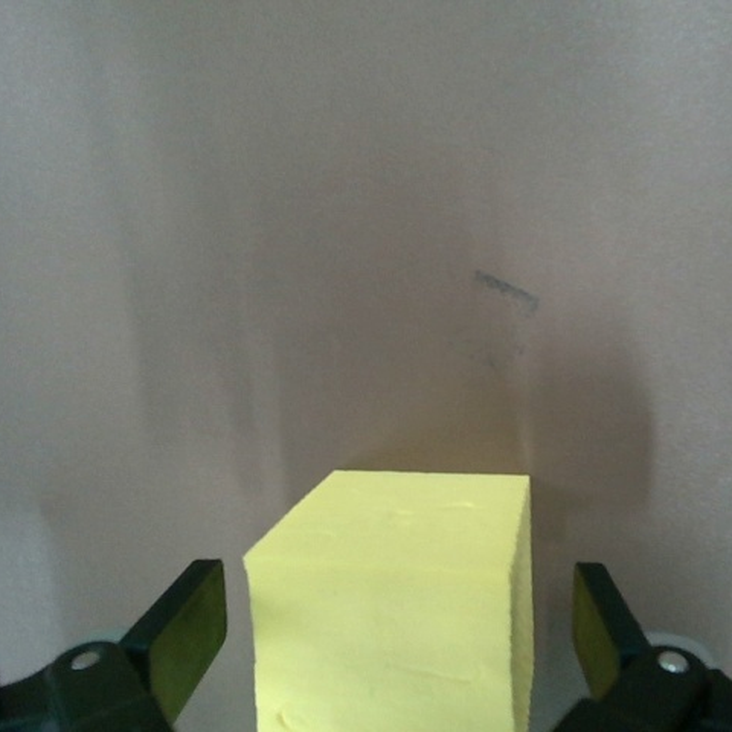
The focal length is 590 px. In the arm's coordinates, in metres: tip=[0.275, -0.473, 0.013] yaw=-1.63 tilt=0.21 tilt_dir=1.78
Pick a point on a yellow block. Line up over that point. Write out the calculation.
Yellow block: pixel (394, 612)
Going straight down, the gripper lands at: (399, 596)
Gap right in the image ≈ 0.009 m
Gap up in the image ≈ 0.018 m (as if seen from straight overhead; perspective puts the point's pixel below the landing spot)
Image right, in the arm's axes = (cos(yaw), sin(yaw)) = (cos(-1.63), sin(-1.63)) = (-0.059, -0.998)
Image up, in the arm's axes = (-sin(yaw), cos(yaw)) = (0.998, -0.059)
Move = gap right × image right + gap up × image up = 0.009 × (-0.059, -0.998) + 0.018 × (0.998, -0.059) = (0.017, -0.010) m
Goal = tip + move = (0.275, -0.473) + (0.017, -0.010) = (0.292, -0.483) m
Length of the move = √(0.017² + (-0.010)²) = 0.01972 m
Already lined up (within 0.02 m)? 0.01972 < 0.02, so yes
